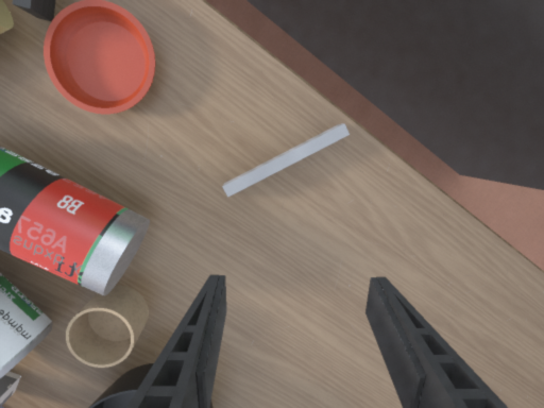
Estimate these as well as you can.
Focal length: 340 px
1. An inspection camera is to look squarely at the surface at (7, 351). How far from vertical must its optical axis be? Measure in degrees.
56 deg.
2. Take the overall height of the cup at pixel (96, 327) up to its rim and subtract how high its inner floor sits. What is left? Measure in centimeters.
2.8 cm.
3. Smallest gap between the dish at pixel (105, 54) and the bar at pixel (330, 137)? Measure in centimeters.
8.0 cm.
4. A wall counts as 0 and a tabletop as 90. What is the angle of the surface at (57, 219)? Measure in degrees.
60 deg.
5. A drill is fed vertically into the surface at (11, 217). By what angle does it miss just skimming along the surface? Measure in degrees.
80 deg.
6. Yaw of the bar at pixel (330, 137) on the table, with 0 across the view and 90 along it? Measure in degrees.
27 deg.
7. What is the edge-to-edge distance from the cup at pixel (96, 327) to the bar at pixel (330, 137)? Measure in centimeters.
10.9 cm.
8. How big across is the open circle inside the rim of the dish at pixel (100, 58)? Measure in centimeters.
6.3 cm.
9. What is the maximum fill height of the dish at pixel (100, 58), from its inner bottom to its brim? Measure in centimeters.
1.1 cm.
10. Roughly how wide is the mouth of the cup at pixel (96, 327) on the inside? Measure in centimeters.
4.2 cm.
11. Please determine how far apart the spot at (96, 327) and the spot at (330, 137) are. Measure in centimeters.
23.2 cm.
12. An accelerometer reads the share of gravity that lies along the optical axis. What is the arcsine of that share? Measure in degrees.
78 deg.
